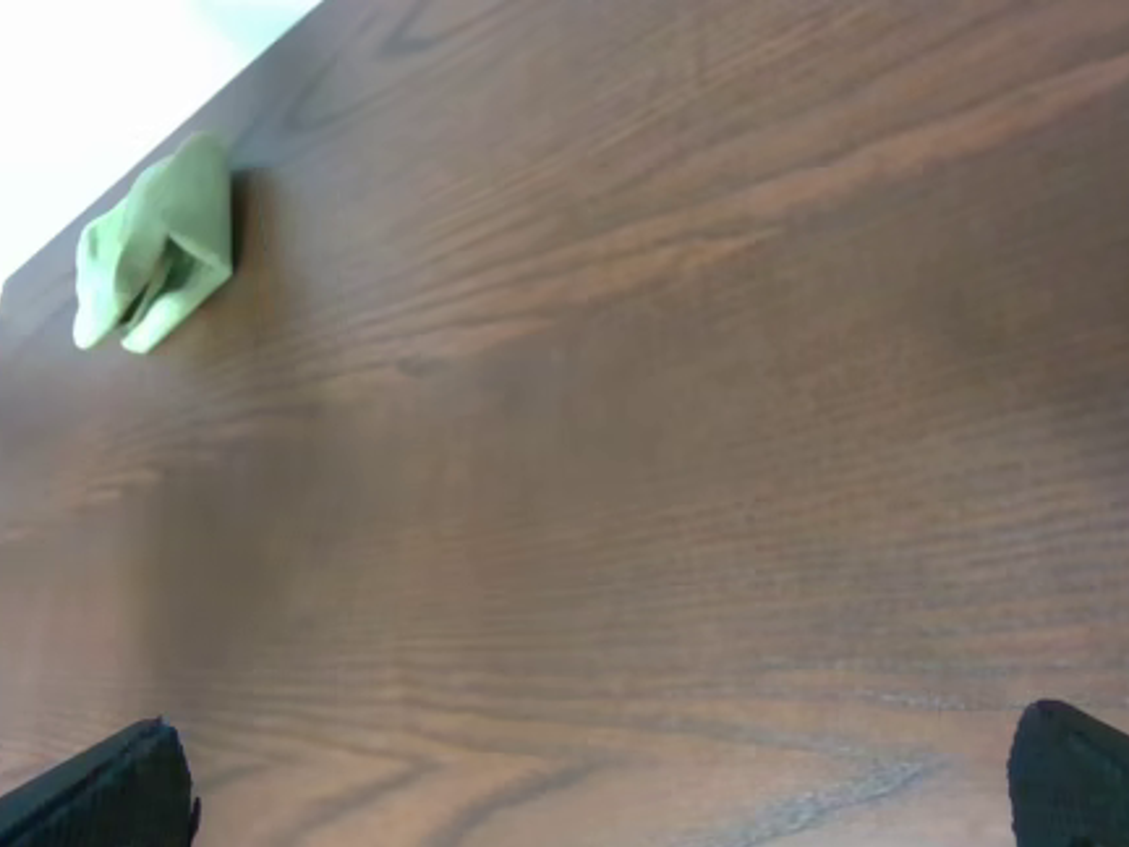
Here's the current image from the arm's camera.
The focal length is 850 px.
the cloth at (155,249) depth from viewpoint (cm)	55.2
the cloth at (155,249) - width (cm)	8.4
